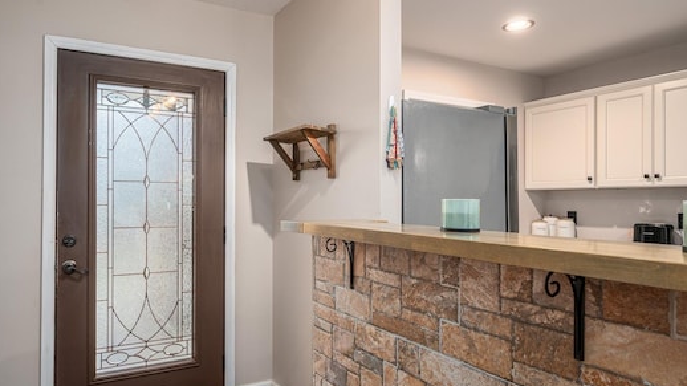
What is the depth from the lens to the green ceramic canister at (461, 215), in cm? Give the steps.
Edges: (441, 215), (480, 215)
Physical size parallel to the image plane: about 11.4 cm
Size in the image = 480 - 441 = 39 px
Focal length: about 440 px
Distance = focal length * physical size / size in the image = 440 * 11.4 / 39 = 128.6 cm
